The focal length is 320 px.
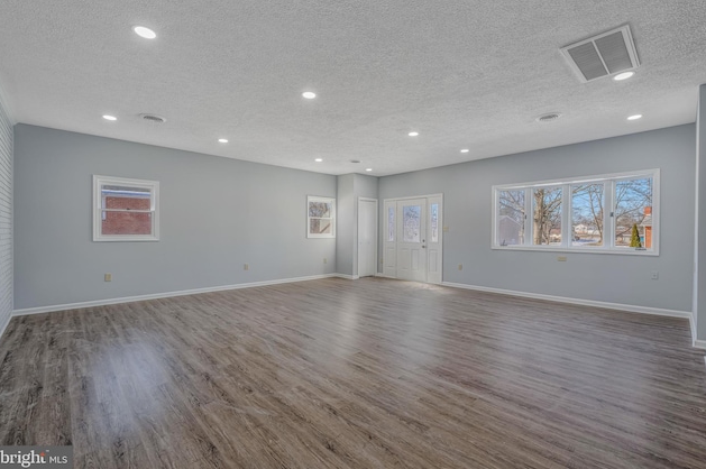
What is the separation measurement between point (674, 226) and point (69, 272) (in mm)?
9315

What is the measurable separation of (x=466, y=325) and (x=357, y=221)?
186 inches

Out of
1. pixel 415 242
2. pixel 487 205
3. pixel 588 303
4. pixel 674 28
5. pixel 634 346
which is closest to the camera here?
pixel 674 28

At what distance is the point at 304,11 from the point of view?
89.3 inches

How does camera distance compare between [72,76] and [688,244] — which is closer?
[72,76]

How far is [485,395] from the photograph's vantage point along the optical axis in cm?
255

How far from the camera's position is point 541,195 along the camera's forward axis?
6295 mm

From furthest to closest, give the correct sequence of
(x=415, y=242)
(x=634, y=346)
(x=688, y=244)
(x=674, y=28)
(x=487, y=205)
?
(x=415, y=242) > (x=487, y=205) > (x=688, y=244) > (x=634, y=346) > (x=674, y=28)

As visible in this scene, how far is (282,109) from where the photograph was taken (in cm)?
410

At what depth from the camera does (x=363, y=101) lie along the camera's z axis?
3.81 meters

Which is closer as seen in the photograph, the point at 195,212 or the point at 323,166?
the point at 195,212

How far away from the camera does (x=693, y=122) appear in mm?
4650

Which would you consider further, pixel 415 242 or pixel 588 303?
pixel 415 242

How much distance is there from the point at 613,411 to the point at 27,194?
24.3 feet

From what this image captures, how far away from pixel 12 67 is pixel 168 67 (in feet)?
4.91

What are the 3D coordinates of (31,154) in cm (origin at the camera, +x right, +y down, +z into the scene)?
(-483, -121, 488)

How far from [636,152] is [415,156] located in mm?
3581

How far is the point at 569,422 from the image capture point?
7.19ft

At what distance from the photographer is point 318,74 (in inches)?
125

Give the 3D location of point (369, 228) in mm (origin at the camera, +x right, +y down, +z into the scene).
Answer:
(477, -177, 9107)

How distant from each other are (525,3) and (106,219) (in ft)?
21.3

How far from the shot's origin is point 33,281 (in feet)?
16.0

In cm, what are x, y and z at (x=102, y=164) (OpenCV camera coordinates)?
(-422, -119, 546)
